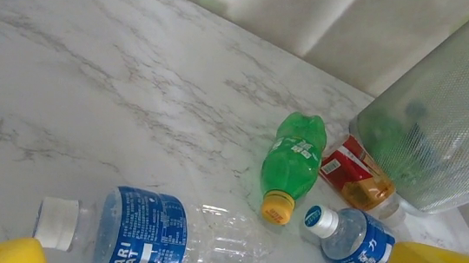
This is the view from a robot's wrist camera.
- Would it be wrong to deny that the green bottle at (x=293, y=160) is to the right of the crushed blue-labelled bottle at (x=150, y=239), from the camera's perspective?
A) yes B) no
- A
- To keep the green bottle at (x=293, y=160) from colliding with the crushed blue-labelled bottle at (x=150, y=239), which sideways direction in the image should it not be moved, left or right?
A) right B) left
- B
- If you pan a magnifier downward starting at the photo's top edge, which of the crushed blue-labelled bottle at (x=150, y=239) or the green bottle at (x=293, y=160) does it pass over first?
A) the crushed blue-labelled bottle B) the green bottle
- B
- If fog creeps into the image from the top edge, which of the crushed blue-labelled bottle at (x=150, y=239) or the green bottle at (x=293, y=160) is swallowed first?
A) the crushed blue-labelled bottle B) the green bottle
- B
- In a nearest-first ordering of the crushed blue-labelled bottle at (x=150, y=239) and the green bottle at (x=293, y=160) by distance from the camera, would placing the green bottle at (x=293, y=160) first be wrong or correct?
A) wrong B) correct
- A
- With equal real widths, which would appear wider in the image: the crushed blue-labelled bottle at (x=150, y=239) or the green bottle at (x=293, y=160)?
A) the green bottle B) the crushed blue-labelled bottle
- B
